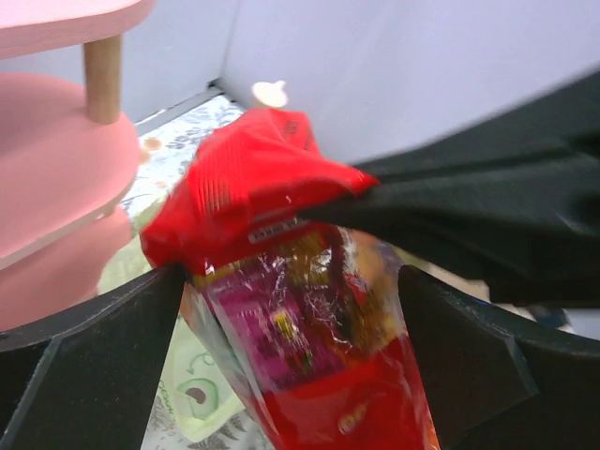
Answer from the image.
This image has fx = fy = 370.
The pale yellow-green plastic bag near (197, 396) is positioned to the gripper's left.
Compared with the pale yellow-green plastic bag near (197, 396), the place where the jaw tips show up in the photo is higher.
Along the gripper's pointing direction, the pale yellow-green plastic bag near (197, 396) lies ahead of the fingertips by 4.3 centimeters.
